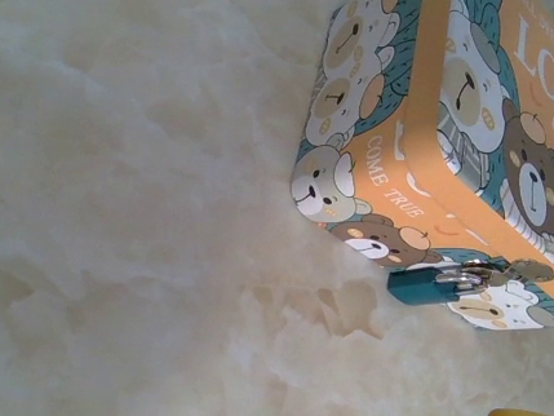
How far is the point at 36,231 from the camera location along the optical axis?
0.488ft

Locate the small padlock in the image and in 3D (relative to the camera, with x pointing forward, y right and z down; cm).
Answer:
(435, 283), at (24.1, 7.3, 3.5)

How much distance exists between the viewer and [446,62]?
186 millimetres

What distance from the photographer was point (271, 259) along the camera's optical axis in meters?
0.210

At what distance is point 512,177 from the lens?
0.660 ft

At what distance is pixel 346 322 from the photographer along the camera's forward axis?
0.232 m

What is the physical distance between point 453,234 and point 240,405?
10.7 centimetres

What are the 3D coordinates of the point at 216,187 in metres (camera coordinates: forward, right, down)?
(0.199, -0.024, -0.008)

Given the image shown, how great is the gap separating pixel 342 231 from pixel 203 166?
0.242 feet

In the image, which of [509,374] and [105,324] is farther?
[509,374]

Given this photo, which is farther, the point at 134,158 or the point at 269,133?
the point at 269,133

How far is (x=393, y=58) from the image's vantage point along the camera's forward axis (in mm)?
212

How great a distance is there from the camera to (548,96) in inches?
9.61

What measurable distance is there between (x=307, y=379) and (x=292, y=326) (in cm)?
2.3

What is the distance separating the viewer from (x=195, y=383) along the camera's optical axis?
0.569ft

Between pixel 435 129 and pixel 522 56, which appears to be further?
pixel 522 56

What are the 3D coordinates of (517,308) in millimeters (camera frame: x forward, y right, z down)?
(263, 119, 50)

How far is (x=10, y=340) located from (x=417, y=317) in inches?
7.86
